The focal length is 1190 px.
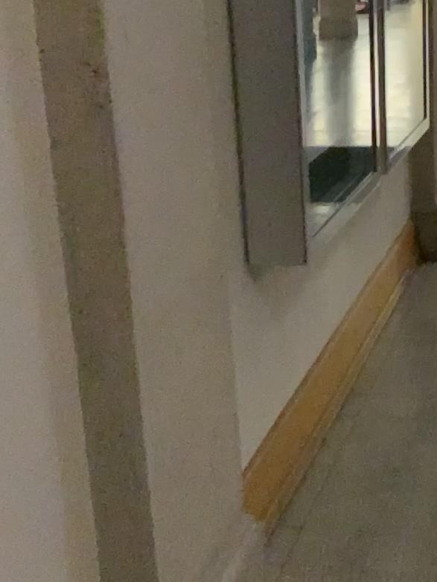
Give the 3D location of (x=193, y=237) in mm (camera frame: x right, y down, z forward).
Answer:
(-47, -102, 2294)

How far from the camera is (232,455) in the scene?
9.17 feet

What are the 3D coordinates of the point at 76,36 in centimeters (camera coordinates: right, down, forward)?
(-22, -39, 188)

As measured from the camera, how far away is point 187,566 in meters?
2.31

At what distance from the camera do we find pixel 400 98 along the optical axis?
479cm

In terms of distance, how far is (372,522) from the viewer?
10.4 feet

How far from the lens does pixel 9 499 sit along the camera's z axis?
1.87m

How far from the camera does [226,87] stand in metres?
2.76

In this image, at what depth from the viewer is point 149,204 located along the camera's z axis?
6.90 feet

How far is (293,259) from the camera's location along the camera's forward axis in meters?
3.19

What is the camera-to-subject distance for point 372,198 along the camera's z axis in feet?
14.6

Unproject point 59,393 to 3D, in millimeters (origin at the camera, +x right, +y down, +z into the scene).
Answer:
(-265, 174, 2026)
